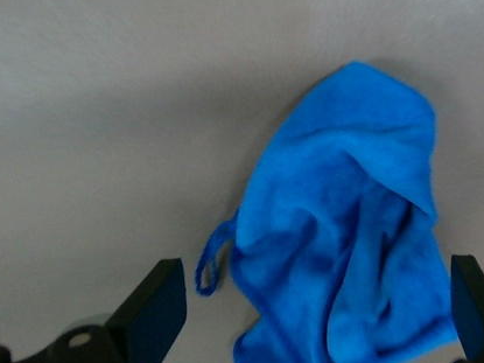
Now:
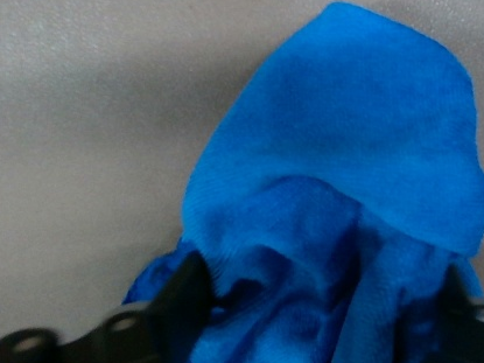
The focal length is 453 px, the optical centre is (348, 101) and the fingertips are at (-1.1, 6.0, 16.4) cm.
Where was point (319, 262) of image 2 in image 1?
[335, 220]
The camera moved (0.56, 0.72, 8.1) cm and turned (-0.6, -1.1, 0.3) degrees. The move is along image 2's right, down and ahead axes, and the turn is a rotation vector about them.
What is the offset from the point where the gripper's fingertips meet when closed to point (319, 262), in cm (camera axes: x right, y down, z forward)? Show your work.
Match in image 1: (335, 220)
Lens distortion: small
Without the rotation = (335, 220) rotated by (0.6, 1.1, -0.3) degrees = (344, 215)
Parallax in y = 215 - 262 = -47 px
Pixels from centre = 215 - 101 = 114 px
Depth = (focal length * move down - pixels from centre * move ahead) / parallax = (453 * 0.72 - 114 * 8.1) / (-47) = (326.16 - 923.4) / (-47) = -597.24 / (-47) = 12.7 cm
Right of the camera = (x - centre x) * depth / focal length = (319 - 348) * 12.7 / 453 = -0.8 cm
Down from the camera = (y - centre y) * depth / focal length = (262 - 101) * 12.7 / 453 = 4.5 cm
Offset = (right, down, depth) - fingertips = (-0.8, 4.5, 12.7) - (-1.1, 6.0, 16.4) = (0.3, -1.5, -3.7) cm
Is that point where the fingertips would close? no
